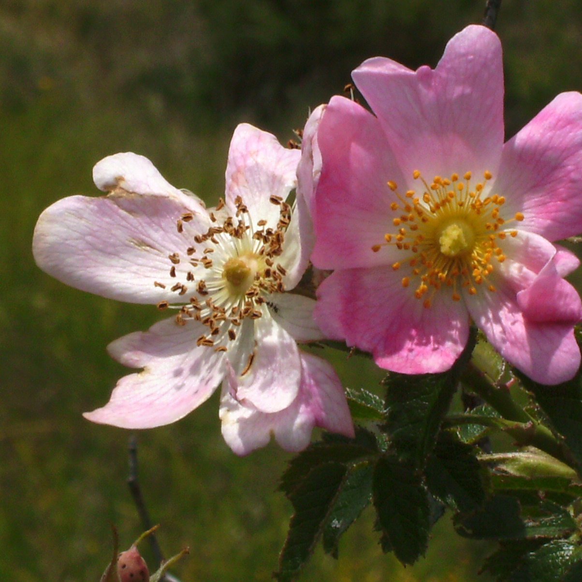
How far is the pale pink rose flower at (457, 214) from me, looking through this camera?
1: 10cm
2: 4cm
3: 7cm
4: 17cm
4
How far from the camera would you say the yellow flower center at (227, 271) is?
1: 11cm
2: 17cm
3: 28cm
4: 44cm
2
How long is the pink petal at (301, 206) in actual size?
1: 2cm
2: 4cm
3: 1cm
1
